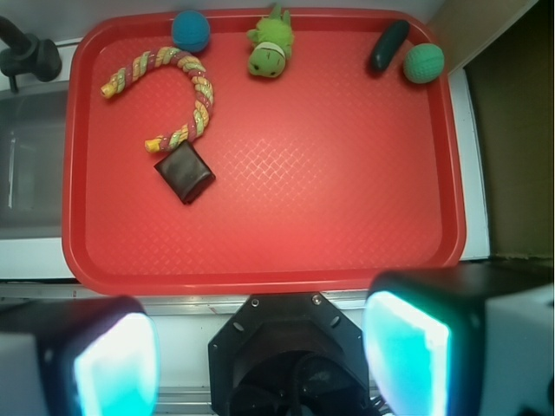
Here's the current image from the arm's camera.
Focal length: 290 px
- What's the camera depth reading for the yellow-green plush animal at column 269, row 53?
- The depth is 28.4 centimeters.
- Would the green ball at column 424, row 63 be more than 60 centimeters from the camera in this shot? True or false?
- false
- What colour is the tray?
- The tray is red.
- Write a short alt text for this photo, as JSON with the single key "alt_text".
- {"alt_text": "Several small objects lying near the edges of a tray, seen from above by a gripper's camera"}
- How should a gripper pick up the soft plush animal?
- Gently, around its body
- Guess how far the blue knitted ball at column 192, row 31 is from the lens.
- Close to 28.2 centimeters.
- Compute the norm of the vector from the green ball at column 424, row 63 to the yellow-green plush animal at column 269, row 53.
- Roughly 16.1 centimeters in a straight line.
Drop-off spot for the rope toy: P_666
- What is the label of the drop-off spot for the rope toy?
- P_666
